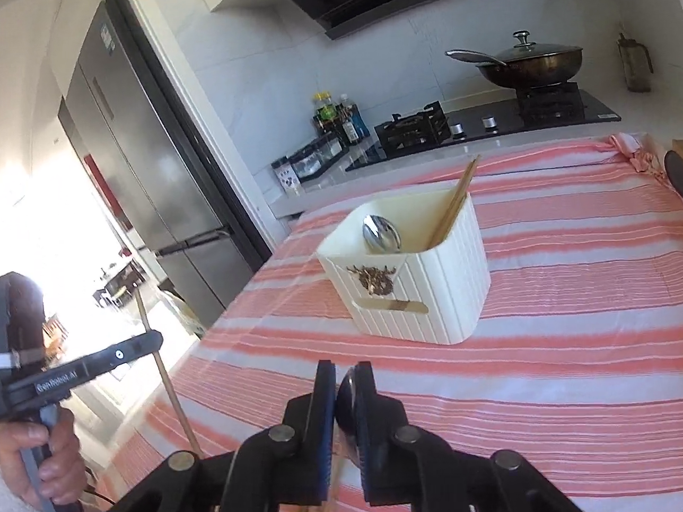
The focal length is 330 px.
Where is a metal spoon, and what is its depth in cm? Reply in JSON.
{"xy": [381, 235], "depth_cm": 41.7}
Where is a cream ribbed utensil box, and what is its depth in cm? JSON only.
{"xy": [420, 292], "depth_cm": 30.2}
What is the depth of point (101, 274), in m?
3.649
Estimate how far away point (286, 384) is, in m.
0.398
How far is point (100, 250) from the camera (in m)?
3.618
